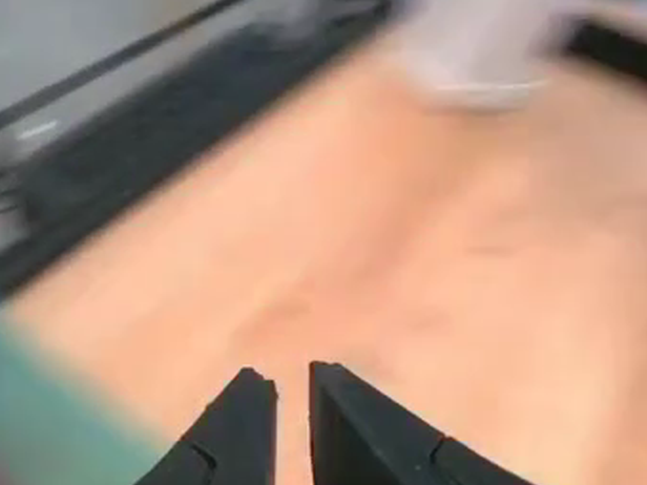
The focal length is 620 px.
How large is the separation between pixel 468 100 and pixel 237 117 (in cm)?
20.5

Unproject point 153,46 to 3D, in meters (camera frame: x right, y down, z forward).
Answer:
(-0.581, -0.668, 2.077)

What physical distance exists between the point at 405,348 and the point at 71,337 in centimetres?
19.0

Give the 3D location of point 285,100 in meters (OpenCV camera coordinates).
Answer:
(-0.033, -0.118, 0.521)

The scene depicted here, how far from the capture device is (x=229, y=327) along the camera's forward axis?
351 millimetres

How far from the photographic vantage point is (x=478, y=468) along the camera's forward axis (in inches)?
2.74

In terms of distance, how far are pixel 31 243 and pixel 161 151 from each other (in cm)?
11.8

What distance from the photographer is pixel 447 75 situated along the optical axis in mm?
548

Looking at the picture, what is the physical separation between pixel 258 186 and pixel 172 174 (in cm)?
6.1

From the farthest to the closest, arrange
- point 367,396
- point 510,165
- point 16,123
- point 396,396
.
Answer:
point 16,123 → point 510,165 → point 396,396 → point 367,396

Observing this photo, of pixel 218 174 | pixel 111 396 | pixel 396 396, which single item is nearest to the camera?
pixel 111 396

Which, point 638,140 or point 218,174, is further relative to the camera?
point 638,140

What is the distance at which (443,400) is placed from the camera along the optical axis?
0.35m

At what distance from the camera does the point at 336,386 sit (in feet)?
0.31

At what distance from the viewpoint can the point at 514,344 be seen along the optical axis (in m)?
0.39

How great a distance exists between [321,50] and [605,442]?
380 mm

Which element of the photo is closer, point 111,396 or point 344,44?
point 111,396

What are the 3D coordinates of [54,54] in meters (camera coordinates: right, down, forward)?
(-0.876, -0.616, 1.933)

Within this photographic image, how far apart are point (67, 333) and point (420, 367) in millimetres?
199

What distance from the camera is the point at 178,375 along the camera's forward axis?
1.053 feet

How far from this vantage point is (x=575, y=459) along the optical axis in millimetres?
338

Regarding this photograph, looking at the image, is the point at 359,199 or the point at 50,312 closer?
the point at 50,312

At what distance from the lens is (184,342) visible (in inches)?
13.25
